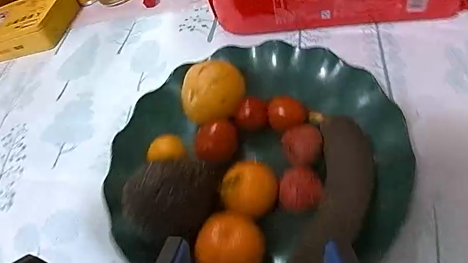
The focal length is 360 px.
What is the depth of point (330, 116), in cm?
27.7
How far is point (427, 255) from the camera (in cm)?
23.0
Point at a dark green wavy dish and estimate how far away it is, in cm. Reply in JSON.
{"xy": [315, 76], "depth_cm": 30.8}
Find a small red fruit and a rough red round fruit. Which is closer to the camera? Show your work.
Small red fruit: pixel (217, 138), depth ≈ 27.4 cm
Rough red round fruit: pixel (299, 189), depth ≈ 24.3 cm
Compare the depths: 24.3 < 27.4
Closer to the camera: rough red round fruit
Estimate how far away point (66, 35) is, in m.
0.453
